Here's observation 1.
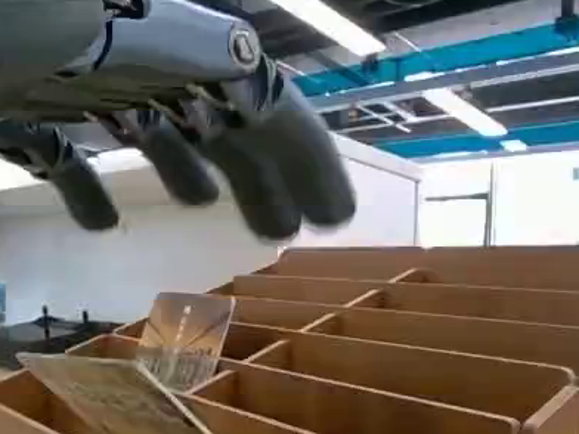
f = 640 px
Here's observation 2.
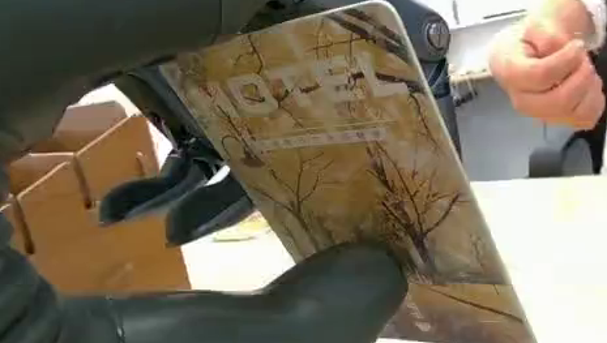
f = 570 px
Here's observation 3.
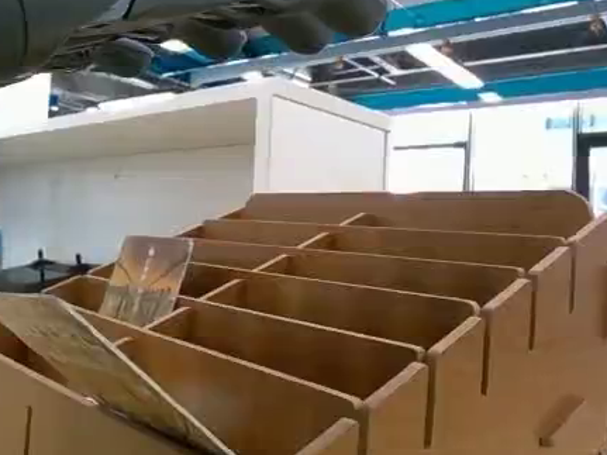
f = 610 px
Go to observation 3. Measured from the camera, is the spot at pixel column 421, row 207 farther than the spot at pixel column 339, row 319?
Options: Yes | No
Yes
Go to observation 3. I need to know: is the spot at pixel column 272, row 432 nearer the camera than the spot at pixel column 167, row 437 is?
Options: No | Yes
No
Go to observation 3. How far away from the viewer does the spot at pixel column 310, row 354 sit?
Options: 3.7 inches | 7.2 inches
7.2 inches
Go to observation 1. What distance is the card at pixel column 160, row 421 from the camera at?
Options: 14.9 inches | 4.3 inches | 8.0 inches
4.3 inches
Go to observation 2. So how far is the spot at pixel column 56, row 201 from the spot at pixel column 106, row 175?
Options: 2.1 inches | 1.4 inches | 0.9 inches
0.9 inches
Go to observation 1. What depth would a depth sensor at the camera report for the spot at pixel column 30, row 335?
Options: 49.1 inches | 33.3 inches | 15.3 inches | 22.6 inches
33.3 inches
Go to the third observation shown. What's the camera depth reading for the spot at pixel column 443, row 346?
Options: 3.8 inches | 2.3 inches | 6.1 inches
6.1 inches
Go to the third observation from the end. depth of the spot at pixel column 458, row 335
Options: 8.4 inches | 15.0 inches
8.4 inches
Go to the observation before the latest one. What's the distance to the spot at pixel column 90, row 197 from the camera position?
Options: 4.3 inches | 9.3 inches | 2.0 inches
9.3 inches
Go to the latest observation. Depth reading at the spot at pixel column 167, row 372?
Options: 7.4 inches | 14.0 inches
7.4 inches
